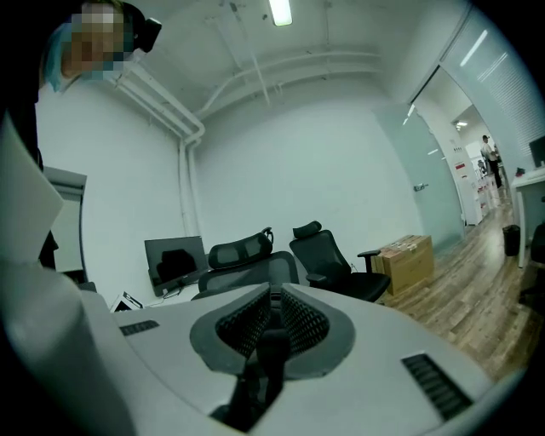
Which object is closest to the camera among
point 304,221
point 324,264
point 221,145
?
point 324,264

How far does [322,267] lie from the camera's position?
128.5cm

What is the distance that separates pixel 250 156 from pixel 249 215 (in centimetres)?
90.0

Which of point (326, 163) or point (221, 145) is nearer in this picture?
point (326, 163)

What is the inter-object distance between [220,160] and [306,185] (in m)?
1.360

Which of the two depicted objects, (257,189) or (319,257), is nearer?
(319,257)

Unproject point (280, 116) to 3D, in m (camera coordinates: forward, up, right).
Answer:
(1.799, 1.728, 0.108)

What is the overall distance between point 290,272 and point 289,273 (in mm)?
10

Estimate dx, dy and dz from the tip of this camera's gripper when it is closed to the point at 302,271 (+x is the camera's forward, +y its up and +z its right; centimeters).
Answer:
(139.4, -57.6, 35.8)

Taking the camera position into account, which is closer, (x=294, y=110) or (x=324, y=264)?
(x=324, y=264)

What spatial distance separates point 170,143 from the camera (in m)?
1.456

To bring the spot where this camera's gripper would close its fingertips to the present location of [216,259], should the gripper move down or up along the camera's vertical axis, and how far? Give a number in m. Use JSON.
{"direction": "down", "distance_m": 0.166}

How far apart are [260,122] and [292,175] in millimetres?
1168

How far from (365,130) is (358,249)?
1.782 metres

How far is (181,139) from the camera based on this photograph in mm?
1583

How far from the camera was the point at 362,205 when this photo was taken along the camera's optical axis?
1.471 meters

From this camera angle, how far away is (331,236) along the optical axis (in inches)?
57.05

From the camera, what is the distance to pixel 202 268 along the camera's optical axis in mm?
1224

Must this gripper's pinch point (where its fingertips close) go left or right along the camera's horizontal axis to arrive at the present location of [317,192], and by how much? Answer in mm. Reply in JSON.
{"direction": "right", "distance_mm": 561}

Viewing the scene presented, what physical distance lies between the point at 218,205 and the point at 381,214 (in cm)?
224.4

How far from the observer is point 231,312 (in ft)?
0.205

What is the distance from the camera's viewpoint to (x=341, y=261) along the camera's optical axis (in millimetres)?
1289

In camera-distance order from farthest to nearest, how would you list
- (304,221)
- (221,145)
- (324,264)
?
(221,145), (304,221), (324,264)

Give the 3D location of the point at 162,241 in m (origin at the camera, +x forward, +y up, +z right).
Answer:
(0.875, -0.180, -0.940)

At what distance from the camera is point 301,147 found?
5.513ft

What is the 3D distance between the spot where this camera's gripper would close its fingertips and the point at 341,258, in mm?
1466

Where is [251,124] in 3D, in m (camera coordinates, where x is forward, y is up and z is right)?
(1.863, 1.608, -0.378)
